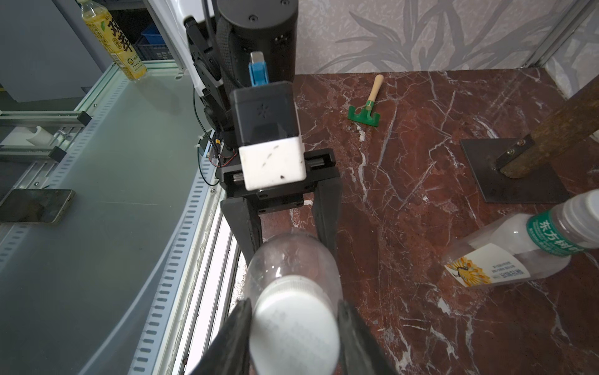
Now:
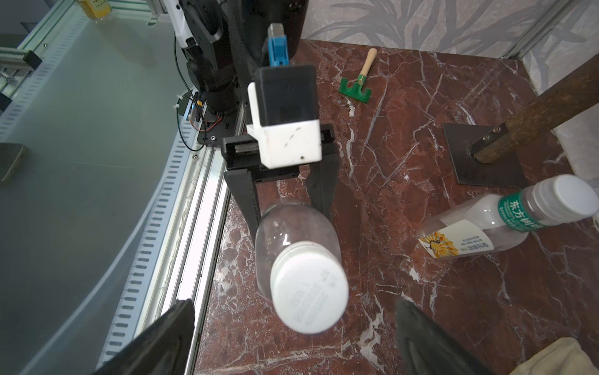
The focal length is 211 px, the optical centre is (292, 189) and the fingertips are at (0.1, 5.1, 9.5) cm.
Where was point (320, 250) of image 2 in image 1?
[306, 285]
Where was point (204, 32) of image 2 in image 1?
[211, 79]
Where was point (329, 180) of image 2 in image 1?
[330, 205]
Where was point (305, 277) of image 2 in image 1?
[287, 317]
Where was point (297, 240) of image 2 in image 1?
[287, 273]
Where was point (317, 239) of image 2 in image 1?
[307, 272]
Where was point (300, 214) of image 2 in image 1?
[294, 244]
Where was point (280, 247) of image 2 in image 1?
[268, 280]
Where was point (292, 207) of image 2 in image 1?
[289, 236]
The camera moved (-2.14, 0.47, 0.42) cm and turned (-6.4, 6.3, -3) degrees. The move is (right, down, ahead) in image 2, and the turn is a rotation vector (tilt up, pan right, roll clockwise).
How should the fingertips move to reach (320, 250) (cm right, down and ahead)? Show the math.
In image 1: (306, 285)
Lens distortion: small
Without the rotation = (306, 285) rotated by (6.4, -6.3, 3) degrees = (278, 258)
Disparity in x = 278 - 320 = -42 px
Pixels from centre = 278 - 292 = -14 px
Depth = (focal length * move right - pixels from centre * move ahead) / disparity = (211 * (-2.14) - (-14) * 0.42) / (-42) = (-451.54 - (-5.88)) / (-42) = -445.66 / (-42) = 10.6 cm
Right of the camera ≈ 1.4 cm
Down from the camera ≈ 2.9 cm
From the fingertips = (right, down, depth) - fingertips = (1.4, 2.9, 10.6) - (0.1, 5.1, 9.5) = (1.3, -2.2, 1.1) cm
Between the fingers? no
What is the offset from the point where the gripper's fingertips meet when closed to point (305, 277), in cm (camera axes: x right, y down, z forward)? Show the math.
In image 1: (287, 317)
Lens distortion: small
Without the rotation = (287, 317) rotated by (6.4, -6.3, 3) degrees = (259, 287)
Disparity in x = 259 - 305 = -46 px
Pixels from centre = 259 - 292 = -33 px
Depth = (focal length * move right - pixels from centre * move ahead) / disparity = (211 * (-2.14) - (-33) * 0.42) / (-46) = (-451.54 - (-13.86)) / (-46) = -437.68 / (-46) = 9.5 cm
Right of the camera ≈ 0.6 cm
Down from the camera ≈ 3.7 cm
From the fingertips = (right, down, depth) - fingertips = (0.6, 3.7, 9.5) - (0.1, 5.1, 9.5) = (0.5, -1.4, 0.0) cm
Between the fingers? maybe
